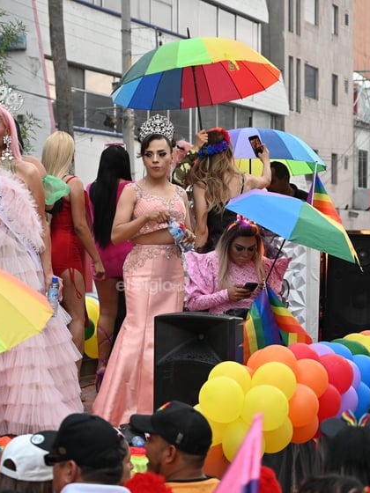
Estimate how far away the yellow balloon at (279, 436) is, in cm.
534.0
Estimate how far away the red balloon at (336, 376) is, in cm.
593.0
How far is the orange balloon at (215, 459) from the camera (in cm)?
530.9
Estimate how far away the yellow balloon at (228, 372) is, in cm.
541.0
